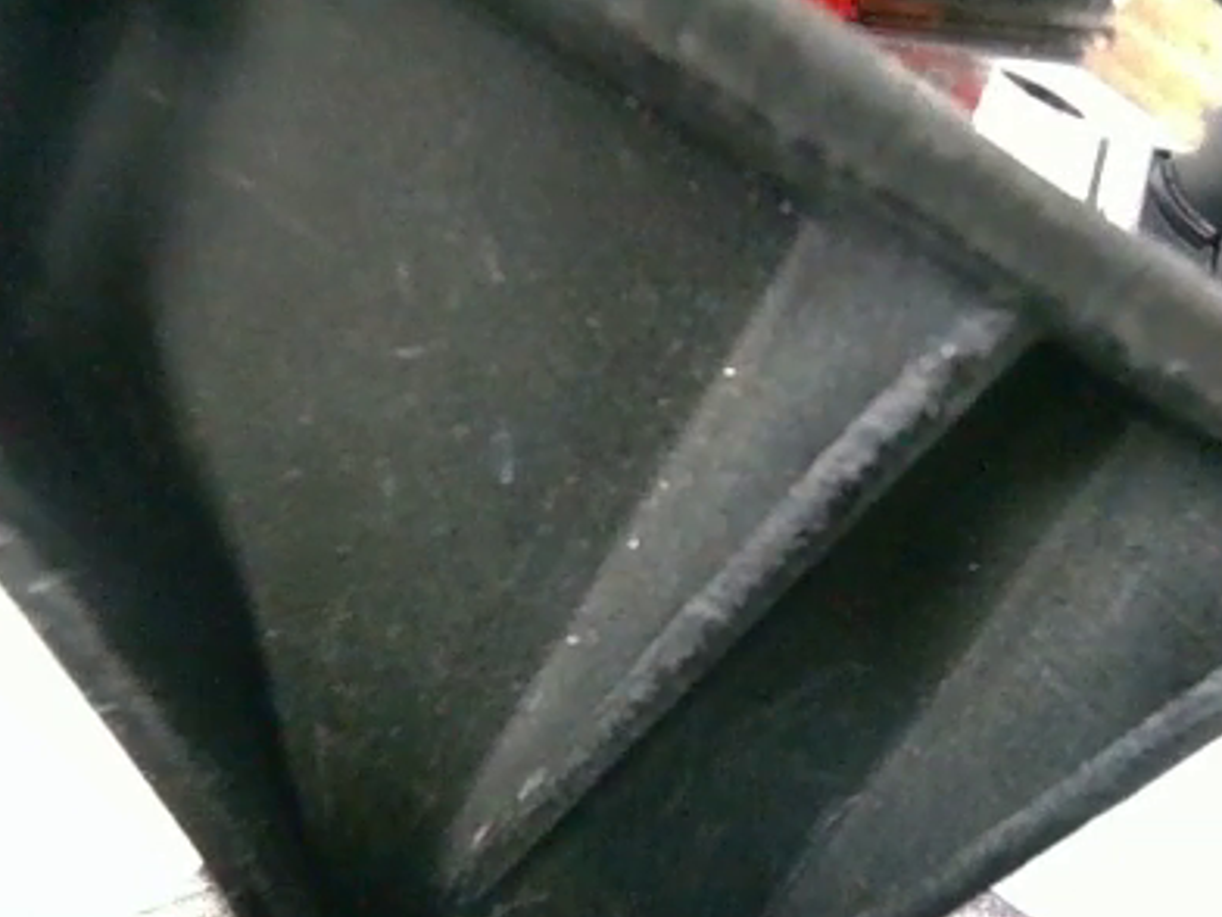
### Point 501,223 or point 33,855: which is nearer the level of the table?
Point 33,855

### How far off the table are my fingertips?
225 millimeters

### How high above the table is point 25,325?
329 millimeters

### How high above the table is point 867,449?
324 millimeters

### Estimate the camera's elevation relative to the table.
372 millimeters

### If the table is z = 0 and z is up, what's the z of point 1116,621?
317 millimeters

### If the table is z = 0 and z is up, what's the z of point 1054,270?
334 millimeters

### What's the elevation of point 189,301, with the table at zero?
326 millimeters

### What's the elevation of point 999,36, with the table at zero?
309 millimeters

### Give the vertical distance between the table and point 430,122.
330 millimeters

